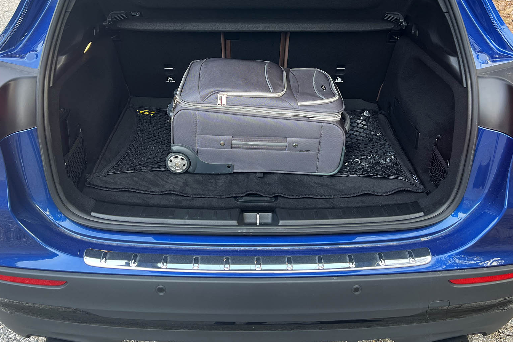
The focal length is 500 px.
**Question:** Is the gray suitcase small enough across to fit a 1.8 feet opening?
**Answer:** Yes

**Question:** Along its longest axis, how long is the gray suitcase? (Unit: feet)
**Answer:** 1.9 feet

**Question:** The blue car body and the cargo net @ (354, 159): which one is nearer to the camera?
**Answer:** The blue car body

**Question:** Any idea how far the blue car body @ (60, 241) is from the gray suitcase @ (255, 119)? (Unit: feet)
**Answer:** 2.2 feet

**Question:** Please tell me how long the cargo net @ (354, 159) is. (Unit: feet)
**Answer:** 3.2 feet

